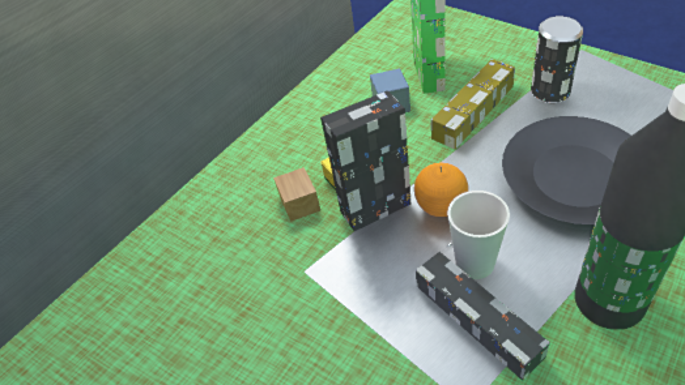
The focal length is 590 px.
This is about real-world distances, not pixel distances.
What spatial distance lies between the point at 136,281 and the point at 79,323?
0.261ft

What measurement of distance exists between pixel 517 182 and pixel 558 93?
0.676ft

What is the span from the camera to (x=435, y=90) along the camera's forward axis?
0.985 metres

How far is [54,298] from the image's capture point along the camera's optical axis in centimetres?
97.7

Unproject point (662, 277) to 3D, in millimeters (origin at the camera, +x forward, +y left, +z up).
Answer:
(581, -340, -90)

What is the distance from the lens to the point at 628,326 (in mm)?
643

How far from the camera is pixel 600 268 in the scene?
0.595 metres

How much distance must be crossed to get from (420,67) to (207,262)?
46.0cm

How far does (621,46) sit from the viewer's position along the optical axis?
223.0 centimetres

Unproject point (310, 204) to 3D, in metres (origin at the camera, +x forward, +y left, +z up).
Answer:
(0.823, 0.041, -0.017)

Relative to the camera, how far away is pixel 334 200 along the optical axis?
850mm

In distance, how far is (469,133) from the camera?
0.907 metres

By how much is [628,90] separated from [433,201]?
0.434 meters

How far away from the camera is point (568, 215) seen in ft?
2.467

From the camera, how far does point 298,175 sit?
0.836 m

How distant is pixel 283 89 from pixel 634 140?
0.853 metres

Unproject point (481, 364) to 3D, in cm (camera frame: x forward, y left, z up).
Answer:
(64.5, -15.8, -19.6)
